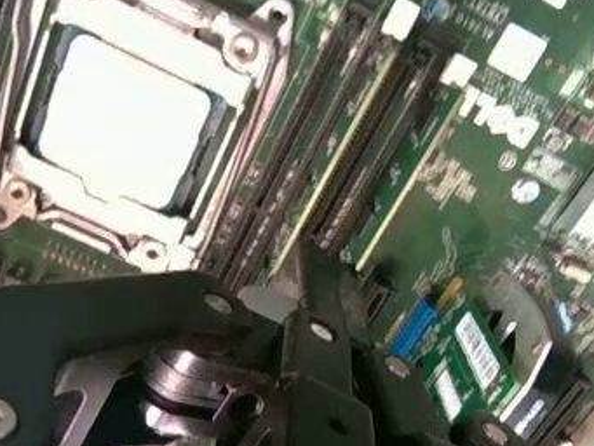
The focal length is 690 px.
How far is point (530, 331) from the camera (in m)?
0.179
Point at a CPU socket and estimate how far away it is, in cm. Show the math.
Location: (145, 89)
Edge pixels: (15, 54), (247, 161)
Span in pixels = sqrt((247 - 15)**2 + (161 - 54)**2) = 255 px
Real span ~ 7.5 cm
Distance = focal length * real span / span in pixels = 690 * 7.5 / 255 = 20.3 cm
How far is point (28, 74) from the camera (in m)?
0.202
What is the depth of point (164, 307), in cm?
11.4
